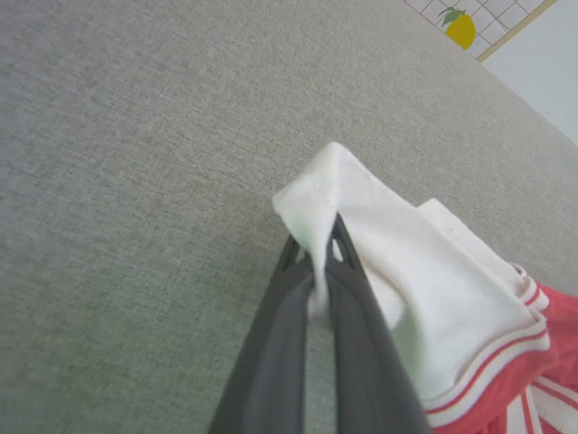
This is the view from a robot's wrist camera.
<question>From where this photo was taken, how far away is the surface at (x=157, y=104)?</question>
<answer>Somewhere near 6.1 inches.</answer>
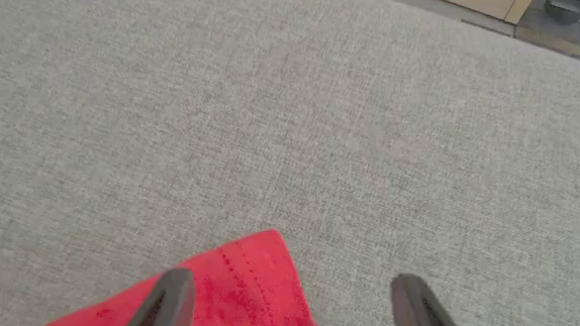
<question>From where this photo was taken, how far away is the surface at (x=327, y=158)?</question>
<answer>Somewhere near 6.7 inches.</answer>
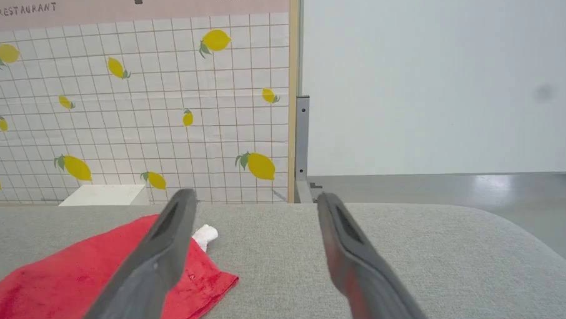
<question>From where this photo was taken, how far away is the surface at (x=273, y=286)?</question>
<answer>Somewhere near 11.2 inches.</answer>
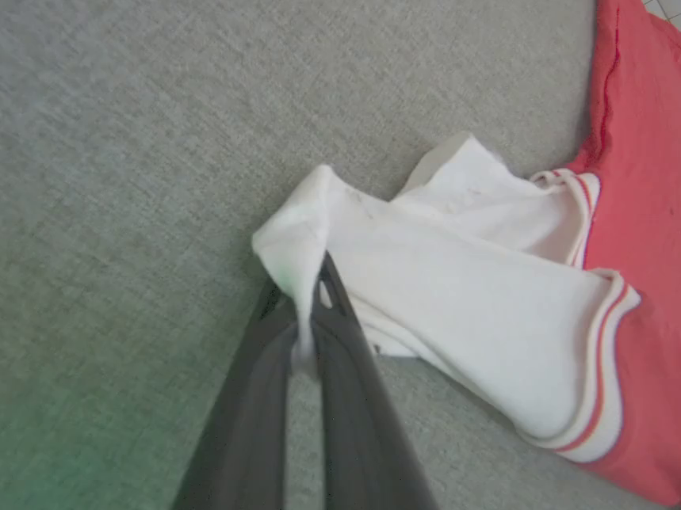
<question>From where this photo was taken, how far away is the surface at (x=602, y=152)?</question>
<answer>Somewhere near 7.7 inches.</answer>
